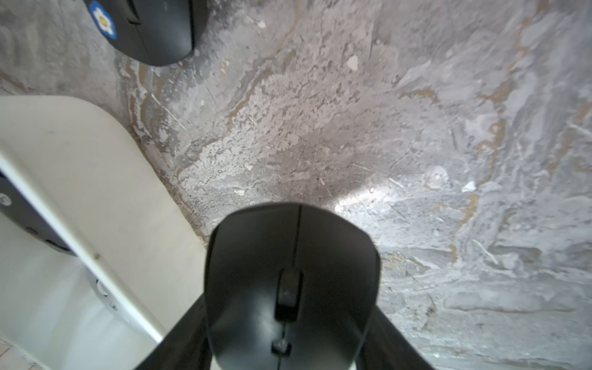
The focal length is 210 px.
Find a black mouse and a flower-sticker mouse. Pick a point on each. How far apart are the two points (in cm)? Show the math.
Black mouse: pixel (155, 30), depth: about 9.2 cm
Flower-sticker mouse: pixel (101, 17), depth: about 9.4 cm
Difference in the image plane: about 2.7 cm
Depth difference = 9.4 - 9.2 = 0.2 cm
Total distance = sqrt(difference in the image plane^2 + depth difference^2) = sqrt(2.7^2 + 0.2^2) = 2.7 cm
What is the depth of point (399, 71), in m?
0.095
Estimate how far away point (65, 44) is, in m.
0.122
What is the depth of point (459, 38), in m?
0.086
